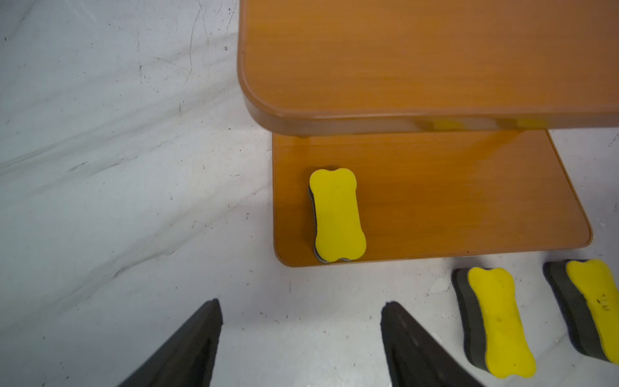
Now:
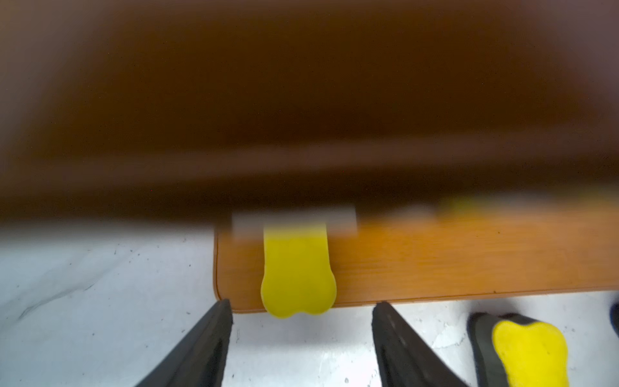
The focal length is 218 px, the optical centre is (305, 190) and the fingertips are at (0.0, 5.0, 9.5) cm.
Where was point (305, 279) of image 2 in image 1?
[344, 238]
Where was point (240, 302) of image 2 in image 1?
[294, 259]
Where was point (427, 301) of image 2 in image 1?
[423, 259]
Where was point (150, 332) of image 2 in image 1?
[222, 285]
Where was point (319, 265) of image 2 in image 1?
[353, 227]
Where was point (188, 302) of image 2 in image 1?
[251, 263]
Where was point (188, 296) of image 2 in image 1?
[251, 258]
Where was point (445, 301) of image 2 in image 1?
[435, 258]
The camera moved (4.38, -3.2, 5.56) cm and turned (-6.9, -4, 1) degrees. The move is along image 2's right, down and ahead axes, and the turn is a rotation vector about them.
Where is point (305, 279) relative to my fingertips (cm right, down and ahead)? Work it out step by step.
Same point in image 1: (344, 238)
Lens distortion: small
Corrected for the turn = (344, 238) rotated by (6.9, 4, -1) degrees = (360, 211)
Shift in y = 211 - 279 = -68 px
Pixels from centre = 211 - 190 = 21 px
Depth = (focal length · move down - pixels from centre · move ahead) / shift = (218 · (-3.2) - 21 · 5.56) / (-68) = (-697.6 - 116.76) / (-68) = -814.36 / (-68) = 12.0 cm
Right of the camera ≈ 0.0 cm
Down from the camera ≈ 4.6 cm
Offset = (right, down, depth) - fingertips = (0.0, 4.6, 12.0) - (0.0, 5.0, 9.5) = (0.0, -0.4, 2.5) cm
Between the fingers? no
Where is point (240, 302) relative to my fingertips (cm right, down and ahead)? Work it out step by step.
Same point in image 1: (294, 259)
Lens distortion: small
Corrected for the turn = (294, 259) rotated by (6.9, 4, -1) degrees = (310, 231)
Shift in y = 231 - 302 = -71 px
Pixels from centre = 231 - 190 = 41 px
Depth = (focal length · move down - pixels from centre · move ahead) / shift = (218 · (-3.2) - 41 · 5.56) / (-71) = (-697.6 - 227.96) / (-71) = -925.56 / (-71) = 13.0 cm
Right of the camera ≈ -3.8 cm
Down from the camera ≈ 6.3 cm
Offset = (right, down, depth) - fingertips = (-3.8, 6.3, 13.0) - (0.0, 5.0, 9.5) = (-3.8, 1.3, 3.5) cm
Between the fingers? no
